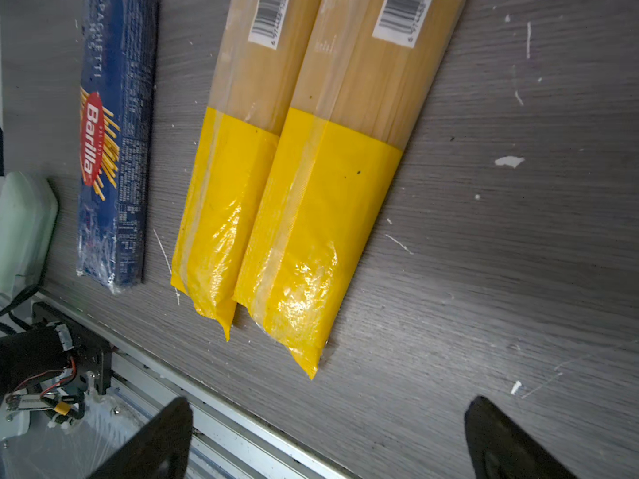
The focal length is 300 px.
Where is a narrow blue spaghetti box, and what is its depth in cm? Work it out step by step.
Position in the image: (121, 5)
Edges: (80, 132), (150, 135)
Apparent span = sqrt((150 - 80)**2 + (135 - 132)**2) = 70 px
Real span ~ 6.7 cm
Distance from the camera = focal length * real span / apparent span = 300 * 6.7 / 70 = 28.7 cm
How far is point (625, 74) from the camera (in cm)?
13.5
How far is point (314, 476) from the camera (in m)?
0.230
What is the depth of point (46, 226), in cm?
40.1
